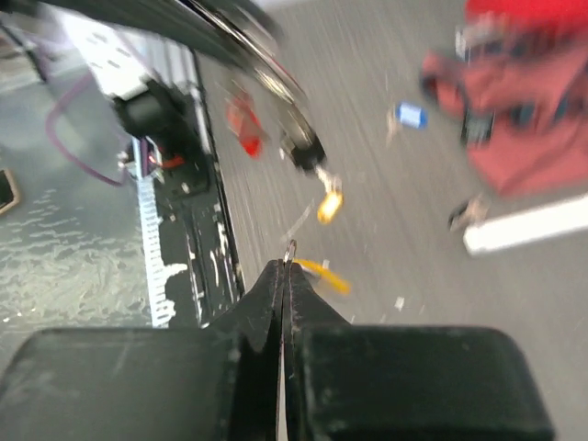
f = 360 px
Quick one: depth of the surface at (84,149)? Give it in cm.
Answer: 62.1cm
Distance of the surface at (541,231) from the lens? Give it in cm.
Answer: 43.6cm
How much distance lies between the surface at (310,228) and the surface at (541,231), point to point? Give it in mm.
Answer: 287mm
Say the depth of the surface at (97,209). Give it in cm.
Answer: 57.4cm
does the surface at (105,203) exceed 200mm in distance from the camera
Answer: yes
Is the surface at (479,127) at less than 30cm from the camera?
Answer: no
